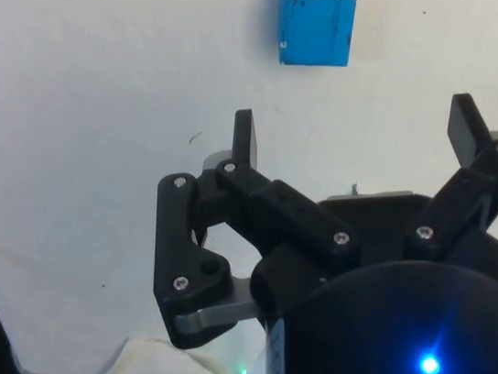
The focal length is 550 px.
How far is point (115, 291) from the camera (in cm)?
60.5
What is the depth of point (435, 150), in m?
0.500
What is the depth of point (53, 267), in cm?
57.7
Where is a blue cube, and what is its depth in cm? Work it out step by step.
Location: (317, 18)
Edge pixels: (277, 17), (353, 19)
Size in the image = √((353 - 277)² + (19 - 17)²) = 76 px
True size ≈ 5.1 cm
Depth = focal length · true size / size in the image = 550 · 5.1 / 76 = 36.9 cm
